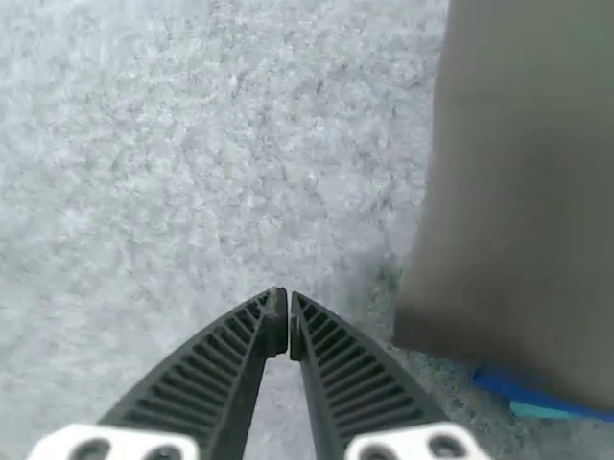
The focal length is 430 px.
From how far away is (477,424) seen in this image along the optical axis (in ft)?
0.478

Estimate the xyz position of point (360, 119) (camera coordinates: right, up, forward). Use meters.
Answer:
(0.025, 0.048, 0.195)

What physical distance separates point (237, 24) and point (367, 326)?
172mm

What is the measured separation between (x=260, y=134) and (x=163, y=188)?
51 millimetres

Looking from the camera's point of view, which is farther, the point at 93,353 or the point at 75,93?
the point at 75,93

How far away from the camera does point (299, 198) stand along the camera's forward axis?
18.6cm

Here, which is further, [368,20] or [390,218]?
[368,20]

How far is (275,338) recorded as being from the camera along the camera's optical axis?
121 millimetres

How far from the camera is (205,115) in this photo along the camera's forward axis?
0.697ft

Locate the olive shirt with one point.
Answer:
(523, 183)

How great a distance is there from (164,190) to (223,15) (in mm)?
106

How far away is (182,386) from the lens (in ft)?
0.299

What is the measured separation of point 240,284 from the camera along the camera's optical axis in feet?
0.582

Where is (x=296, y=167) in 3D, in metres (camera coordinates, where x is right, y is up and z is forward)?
(-0.003, 0.026, 0.193)

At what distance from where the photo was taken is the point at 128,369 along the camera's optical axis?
0.563 ft

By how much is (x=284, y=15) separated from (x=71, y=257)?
6.27 inches

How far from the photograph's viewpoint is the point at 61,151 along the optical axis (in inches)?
8.61
